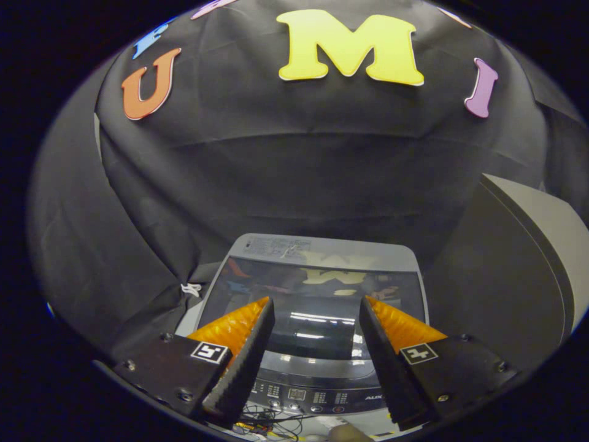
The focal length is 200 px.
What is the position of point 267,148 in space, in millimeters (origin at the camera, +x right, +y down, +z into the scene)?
(-79, -229, 511)

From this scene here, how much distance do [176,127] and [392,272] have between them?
0.71 meters

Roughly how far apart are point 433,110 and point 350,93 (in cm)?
24.5

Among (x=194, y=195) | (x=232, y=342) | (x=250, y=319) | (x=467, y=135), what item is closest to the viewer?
(x=232, y=342)

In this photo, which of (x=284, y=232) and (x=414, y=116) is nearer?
(x=414, y=116)

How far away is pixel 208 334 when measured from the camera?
3.46 inches

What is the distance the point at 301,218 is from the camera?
2.218 feet

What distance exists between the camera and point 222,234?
78.6 cm

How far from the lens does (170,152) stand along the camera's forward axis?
1.734ft

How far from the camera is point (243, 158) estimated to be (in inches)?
21.20

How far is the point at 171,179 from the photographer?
0.61 meters

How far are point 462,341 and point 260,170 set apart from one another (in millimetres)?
596

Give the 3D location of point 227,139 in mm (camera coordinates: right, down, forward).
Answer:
(-200, -264, 498)

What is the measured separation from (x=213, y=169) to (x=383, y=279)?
0.58 meters

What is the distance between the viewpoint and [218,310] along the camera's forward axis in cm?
26.6

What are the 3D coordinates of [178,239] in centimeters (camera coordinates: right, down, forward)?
(-56.7, 9.6, 83.0)

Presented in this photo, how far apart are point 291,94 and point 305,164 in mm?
231

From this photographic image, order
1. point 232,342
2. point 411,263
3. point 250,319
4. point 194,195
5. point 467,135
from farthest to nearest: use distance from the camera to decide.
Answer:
point 194,195 → point 467,135 → point 411,263 → point 250,319 → point 232,342

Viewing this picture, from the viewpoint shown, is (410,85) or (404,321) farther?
(410,85)

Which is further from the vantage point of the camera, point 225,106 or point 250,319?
point 225,106

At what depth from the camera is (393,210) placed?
0.61 meters

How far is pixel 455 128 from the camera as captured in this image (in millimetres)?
373

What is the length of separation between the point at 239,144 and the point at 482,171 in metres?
0.83
